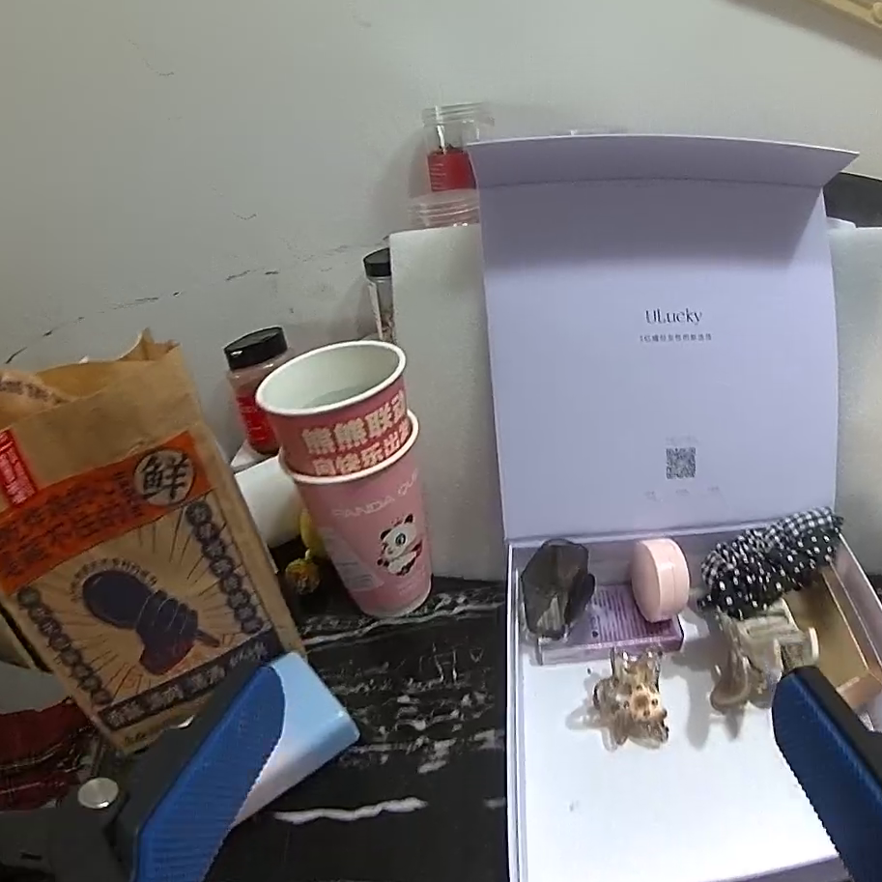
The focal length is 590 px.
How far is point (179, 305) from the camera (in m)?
0.495
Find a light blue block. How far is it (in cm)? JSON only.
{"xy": [304, 741], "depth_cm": 29.9}
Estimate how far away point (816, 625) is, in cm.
31.5
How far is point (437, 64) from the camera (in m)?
0.409
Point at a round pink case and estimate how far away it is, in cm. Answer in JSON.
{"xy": [659, 582], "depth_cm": 33.5}
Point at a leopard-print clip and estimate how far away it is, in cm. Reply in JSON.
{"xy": [630, 699], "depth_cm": 31.1}
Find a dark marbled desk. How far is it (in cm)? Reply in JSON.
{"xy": [382, 857], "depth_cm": 27.2}
